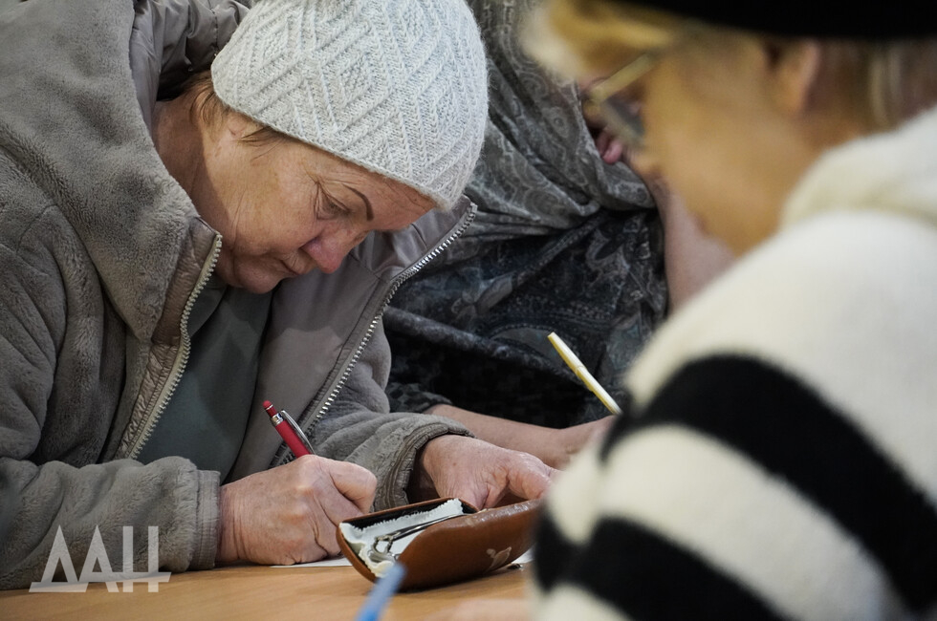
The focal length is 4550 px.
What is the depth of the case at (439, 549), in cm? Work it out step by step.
Opposite edges: (338, 544), (540, 504)
True span ~ 16.1 cm
Span in pixels = sqrt((540 - 338)**2 + (544 - 504)**2) = 206 px
Distance = focal length * true span / span in pixels = 4550 * 16.1 / 206 = 355.6 cm
